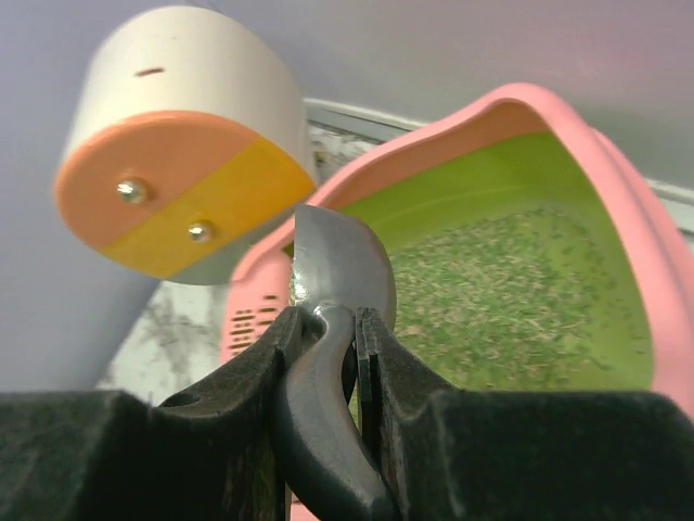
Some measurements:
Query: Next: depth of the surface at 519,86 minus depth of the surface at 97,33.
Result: -0.266 meters
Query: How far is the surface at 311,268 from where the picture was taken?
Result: 0.154 meters
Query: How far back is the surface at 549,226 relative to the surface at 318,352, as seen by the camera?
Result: 0.261 meters
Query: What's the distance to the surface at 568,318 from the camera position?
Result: 0.330 meters
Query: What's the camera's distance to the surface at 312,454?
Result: 0.073 meters
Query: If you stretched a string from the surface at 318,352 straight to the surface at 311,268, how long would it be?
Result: 0.053 meters
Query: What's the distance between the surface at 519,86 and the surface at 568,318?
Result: 0.182 meters
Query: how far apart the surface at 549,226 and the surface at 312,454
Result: 0.349 meters
